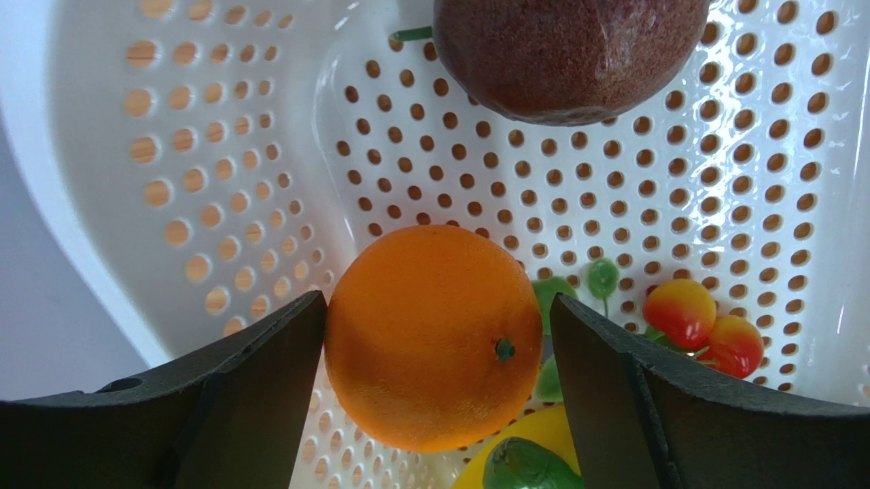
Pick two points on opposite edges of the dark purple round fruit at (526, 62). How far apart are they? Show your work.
Real size ≈ 5.8 cm
Edges: (442, 62), (684, 62)
Size in the image = 684 - 442 = 242 px
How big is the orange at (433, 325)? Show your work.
Real size ≈ 6.7 cm
Edges: (433, 225), (433, 451)
Size in the image = 451 - 225 = 226 px
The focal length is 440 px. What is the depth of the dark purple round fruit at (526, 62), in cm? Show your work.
Distance from the camera = focal length × real size / size in the image = 440 × 5.8 / 242 = 10.5 cm
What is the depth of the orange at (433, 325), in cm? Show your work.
Distance from the camera = focal length × real size / size in the image = 440 × 6.7 / 226 = 13.0 cm
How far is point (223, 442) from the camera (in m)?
0.08
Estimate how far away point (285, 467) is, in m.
0.11
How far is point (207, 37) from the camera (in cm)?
11.3
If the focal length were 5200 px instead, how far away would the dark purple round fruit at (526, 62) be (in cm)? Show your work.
Distance from the camera = focal length × real size / size in the image = 5200 × 5.8 / 242 = 124.6 cm
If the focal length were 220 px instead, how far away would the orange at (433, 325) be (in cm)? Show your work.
Distance from the camera = focal length × real size / size in the image = 220 × 6.7 / 226 = 6.5 cm
